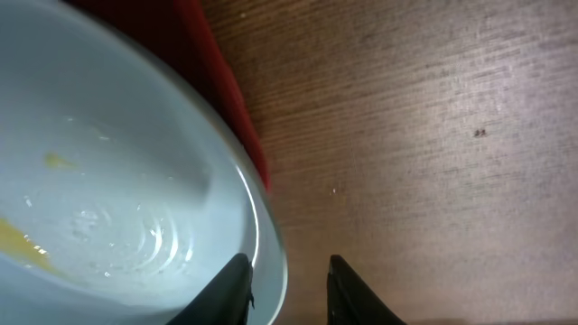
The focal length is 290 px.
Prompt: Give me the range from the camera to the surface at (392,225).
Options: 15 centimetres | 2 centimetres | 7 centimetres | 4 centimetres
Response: 15 centimetres

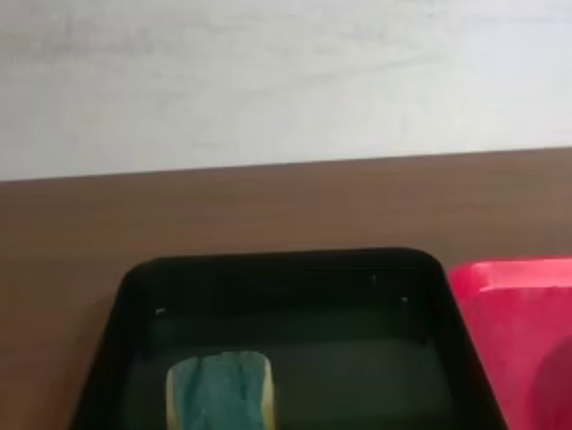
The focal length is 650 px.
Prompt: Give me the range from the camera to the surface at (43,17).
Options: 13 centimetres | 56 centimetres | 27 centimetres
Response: 56 centimetres

